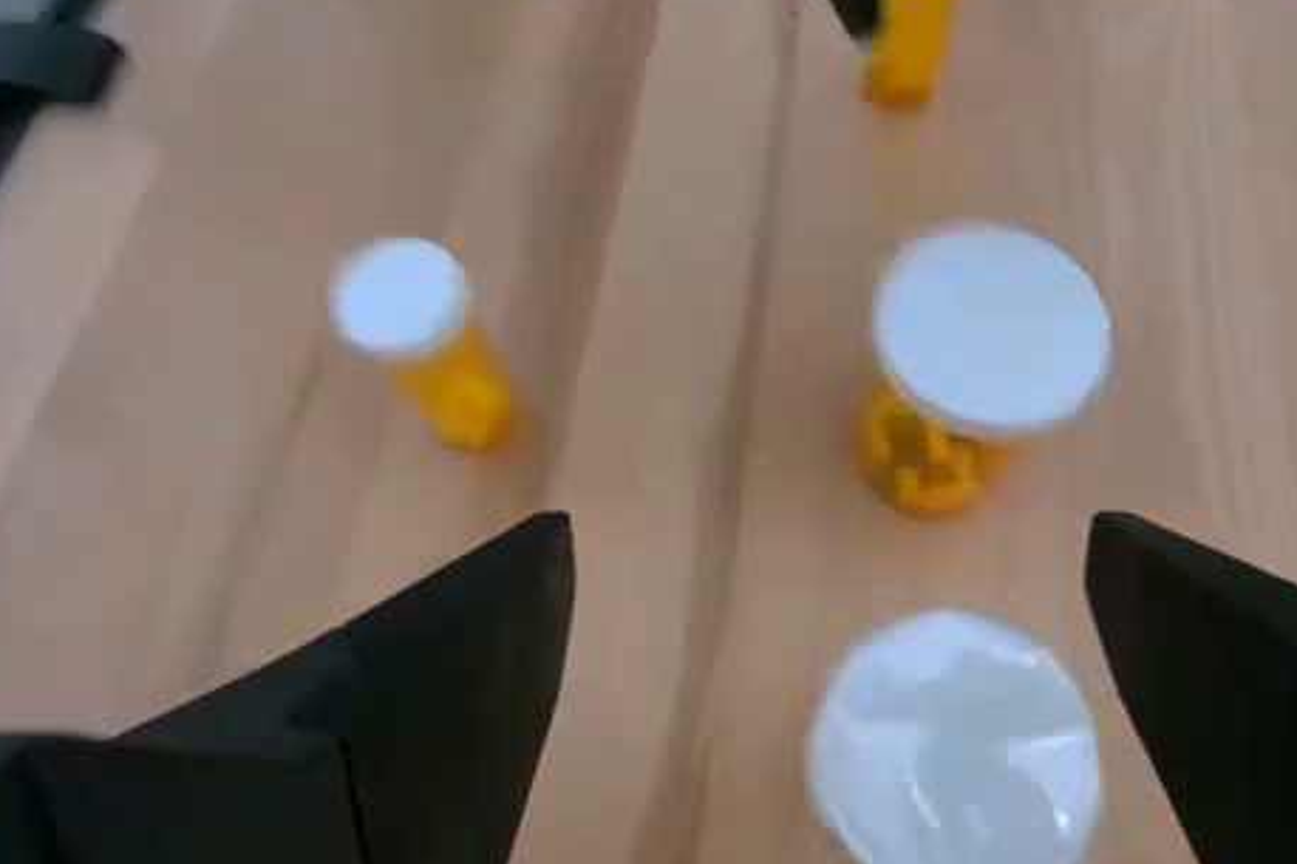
required jaw opening for the small bottle at pixel column 400, row 298	0.023 m
width (the round white cap at pixel column 992, row 313)	0.045 m
measured distance the small bottle at pixel column 400, row 298 to the round white cap at pixel column 992, row 313	0.117 m
